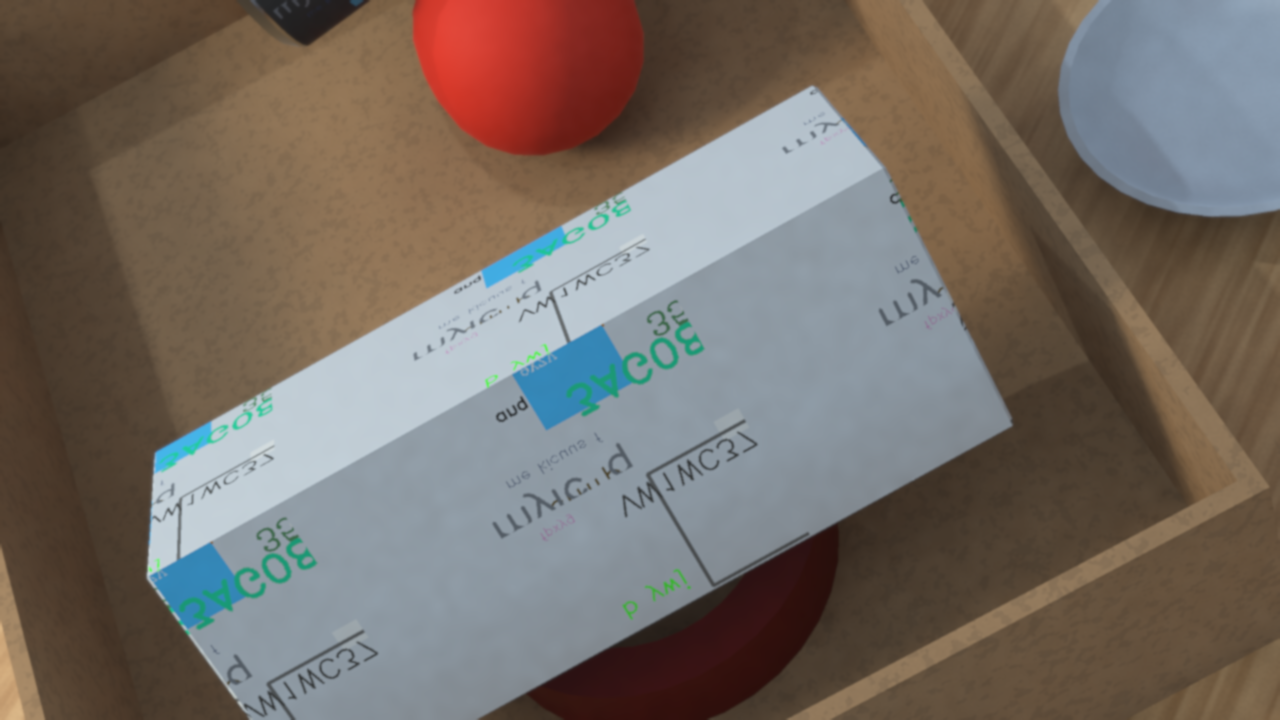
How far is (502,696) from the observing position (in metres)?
0.58

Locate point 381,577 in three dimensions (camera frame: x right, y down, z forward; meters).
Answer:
(-0.063, 0.053, 0.557)

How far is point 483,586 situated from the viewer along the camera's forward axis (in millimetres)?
563

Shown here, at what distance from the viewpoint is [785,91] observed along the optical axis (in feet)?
2.40

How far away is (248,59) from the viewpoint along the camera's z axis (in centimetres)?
81.5

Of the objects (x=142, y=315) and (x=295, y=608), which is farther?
(x=142, y=315)

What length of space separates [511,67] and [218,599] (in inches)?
8.29

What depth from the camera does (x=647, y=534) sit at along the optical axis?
56.5 cm

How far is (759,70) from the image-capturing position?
739mm

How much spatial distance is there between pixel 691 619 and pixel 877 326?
12.4 centimetres

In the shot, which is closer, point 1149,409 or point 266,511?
point 266,511

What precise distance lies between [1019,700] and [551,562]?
118 millimetres

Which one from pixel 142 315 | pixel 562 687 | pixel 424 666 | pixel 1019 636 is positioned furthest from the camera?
pixel 142 315

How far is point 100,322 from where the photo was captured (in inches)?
30.26

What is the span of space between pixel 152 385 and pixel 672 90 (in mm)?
194

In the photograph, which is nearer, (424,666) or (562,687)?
(424,666)

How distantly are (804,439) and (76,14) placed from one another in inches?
14.30

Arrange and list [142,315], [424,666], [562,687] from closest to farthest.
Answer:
[424,666] → [562,687] → [142,315]

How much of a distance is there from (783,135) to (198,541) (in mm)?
177

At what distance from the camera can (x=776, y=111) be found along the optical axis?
599mm

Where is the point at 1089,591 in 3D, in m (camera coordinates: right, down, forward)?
(0.104, 0.053, 0.531)

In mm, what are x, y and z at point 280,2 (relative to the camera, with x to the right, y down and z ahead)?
(-108, -107, 692)

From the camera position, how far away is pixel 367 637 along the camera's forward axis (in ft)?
1.85
